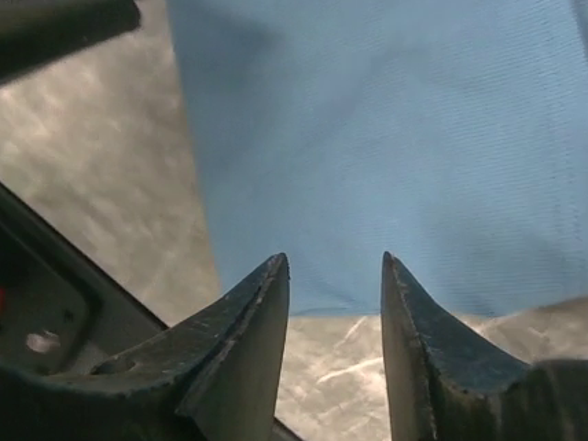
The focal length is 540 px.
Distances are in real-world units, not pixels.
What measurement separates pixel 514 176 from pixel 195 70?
6.45 inches

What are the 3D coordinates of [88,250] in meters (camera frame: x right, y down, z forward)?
(-0.116, 0.017, 0.321)

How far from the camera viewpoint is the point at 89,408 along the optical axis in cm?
4.7

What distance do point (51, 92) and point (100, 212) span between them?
7.7 cm

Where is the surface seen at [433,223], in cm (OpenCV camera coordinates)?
(6.1, 0.1, 23.2)

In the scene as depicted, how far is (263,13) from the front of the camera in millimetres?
246

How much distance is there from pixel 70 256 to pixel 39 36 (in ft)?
0.499

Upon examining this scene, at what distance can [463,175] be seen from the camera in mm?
220

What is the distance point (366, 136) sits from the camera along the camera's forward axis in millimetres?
239

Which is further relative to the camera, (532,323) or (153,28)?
(153,28)

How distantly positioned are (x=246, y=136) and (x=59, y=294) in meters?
0.145

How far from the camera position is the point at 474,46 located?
0.200 m

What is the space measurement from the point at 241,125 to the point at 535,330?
165mm

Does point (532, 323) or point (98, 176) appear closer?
point (532, 323)

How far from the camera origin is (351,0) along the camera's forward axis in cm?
21.8

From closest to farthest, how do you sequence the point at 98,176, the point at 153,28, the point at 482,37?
1. the point at 482,37
2. the point at 153,28
3. the point at 98,176

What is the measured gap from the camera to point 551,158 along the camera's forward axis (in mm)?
201

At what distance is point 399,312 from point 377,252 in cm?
14.2

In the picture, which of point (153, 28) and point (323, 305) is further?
point (153, 28)

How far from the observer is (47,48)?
0.681 ft

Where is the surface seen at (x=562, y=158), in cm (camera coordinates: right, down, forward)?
(10.4, -2.4, 19.9)

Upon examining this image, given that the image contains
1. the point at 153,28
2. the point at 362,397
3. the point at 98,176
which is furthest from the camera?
the point at 98,176

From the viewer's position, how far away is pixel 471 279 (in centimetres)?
22.7
